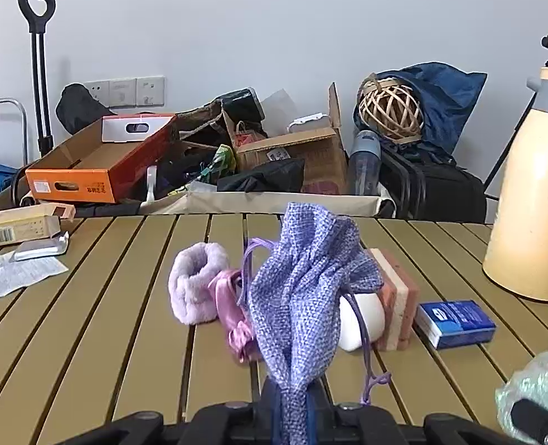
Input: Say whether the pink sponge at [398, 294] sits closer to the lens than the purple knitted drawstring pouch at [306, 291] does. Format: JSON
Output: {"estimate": false}
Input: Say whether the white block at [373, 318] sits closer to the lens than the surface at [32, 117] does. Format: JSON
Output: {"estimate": true}
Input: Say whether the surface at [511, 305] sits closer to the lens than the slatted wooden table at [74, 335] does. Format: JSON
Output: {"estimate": false}
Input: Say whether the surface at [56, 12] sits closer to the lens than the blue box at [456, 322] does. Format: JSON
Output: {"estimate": false}
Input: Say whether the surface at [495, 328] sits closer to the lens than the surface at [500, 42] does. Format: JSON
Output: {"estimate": true}
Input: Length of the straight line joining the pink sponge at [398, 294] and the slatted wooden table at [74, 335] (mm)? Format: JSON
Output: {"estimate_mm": 330}
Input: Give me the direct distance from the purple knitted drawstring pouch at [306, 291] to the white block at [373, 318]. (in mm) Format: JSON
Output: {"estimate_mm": 227}
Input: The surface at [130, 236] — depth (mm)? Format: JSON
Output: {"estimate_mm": 649}
